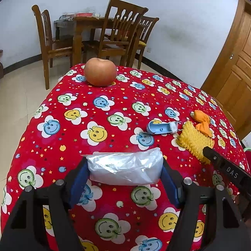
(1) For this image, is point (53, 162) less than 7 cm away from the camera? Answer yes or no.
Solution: no
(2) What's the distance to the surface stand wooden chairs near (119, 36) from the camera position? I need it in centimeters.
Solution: ~90.0 cm
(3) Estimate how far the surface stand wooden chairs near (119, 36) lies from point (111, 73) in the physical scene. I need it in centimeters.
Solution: ~98.0 cm
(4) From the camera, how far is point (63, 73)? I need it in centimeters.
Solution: ~131.8 cm
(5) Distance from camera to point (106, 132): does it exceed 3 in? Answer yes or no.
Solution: yes
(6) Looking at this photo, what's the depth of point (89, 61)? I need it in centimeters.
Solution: ~22.3 cm
